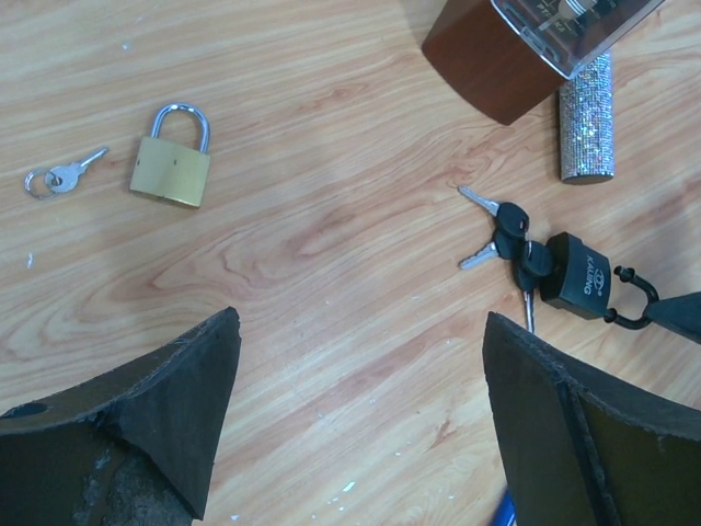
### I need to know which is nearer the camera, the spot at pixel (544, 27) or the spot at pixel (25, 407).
the spot at pixel (25, 407)

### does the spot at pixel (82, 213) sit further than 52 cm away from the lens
no

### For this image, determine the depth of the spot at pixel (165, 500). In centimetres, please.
9.4 cm

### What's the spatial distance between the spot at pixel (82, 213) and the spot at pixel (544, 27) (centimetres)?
29.0 cm

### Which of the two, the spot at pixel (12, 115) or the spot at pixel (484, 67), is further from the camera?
the spot at pixel (484, 67)

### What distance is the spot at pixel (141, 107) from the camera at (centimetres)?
26.6 cm

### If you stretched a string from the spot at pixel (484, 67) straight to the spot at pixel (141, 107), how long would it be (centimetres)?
22.3 cm

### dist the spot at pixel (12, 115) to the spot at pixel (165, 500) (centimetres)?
23.2 cm

